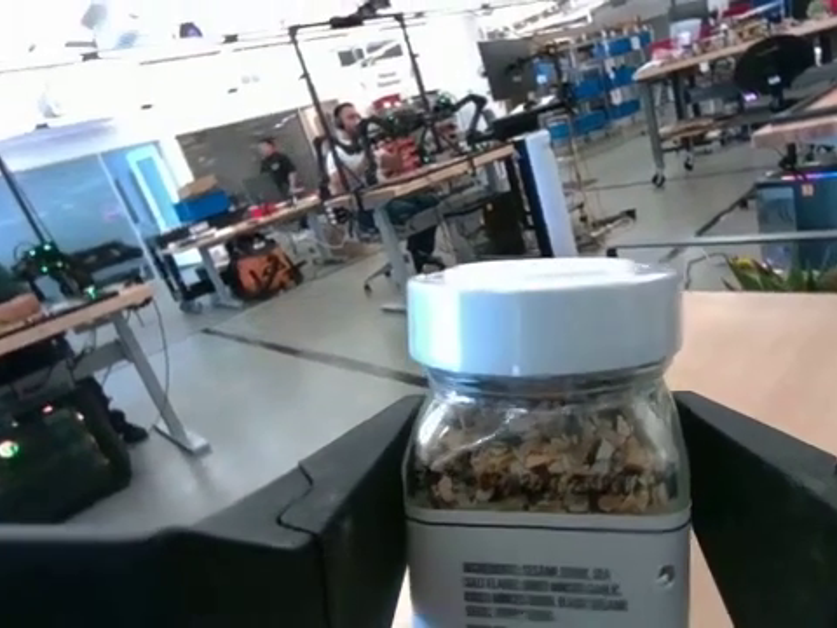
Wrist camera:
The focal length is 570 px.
In OpenGL-style texture coordinates with v = 0 at the bottom of the image, which has the smaller v, the jar or the white lid?
Answer:
the jar
Between the jar and the image centre, which has the larger pixel x-coordinate, the object or the centre?
Answer:
the object
If fog creeps into the image from the bottom edge, which of the jar or the white lid is swallowed first?
Answer:
the jar
